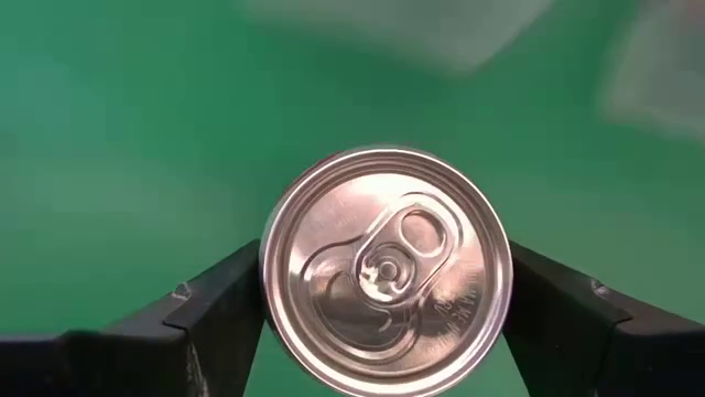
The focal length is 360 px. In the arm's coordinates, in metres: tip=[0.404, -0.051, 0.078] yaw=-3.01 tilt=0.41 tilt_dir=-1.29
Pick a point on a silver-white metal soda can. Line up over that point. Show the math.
Silver-white metal soda can: pixel (386, 270)
Going straight down, the gripper lands at: (385, 258)
Error right in the image ~ -0.002 m
Error up in the image ~ 0.001 m
Image right, in the arm's axes = (cos(yaw), sin(yaw)) = (cos(-3.01), sin(-3.01)) = (-0.991, -0.131)
Image up, in the arm's axes = (-sin(yaw), cos(yaw)) = (0.131, -0.991)
Move = error right * image right + error up * image up = -0.002 * (-0.991, -0.131) + 0.001 * (0.131, -0.991) = (0.002, -0.001) m
Goal = tip + move = (0.404, -0.051) + (0.002, -0.001) = (0.406, -0.052) m
Distance to move = sqrt(0.002**2 + (-0.001)**2) = 0.002 m
Lined up to begin with (within 0.02 m)? 0.002 < 0.02, so yes
